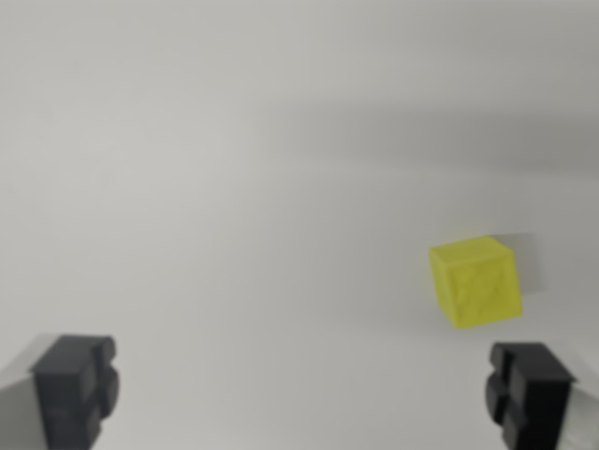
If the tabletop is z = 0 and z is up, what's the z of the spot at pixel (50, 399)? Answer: 330 mm
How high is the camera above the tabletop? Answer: 409 mm
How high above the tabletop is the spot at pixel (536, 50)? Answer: 0 mm
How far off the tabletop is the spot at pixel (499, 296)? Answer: 43 mm
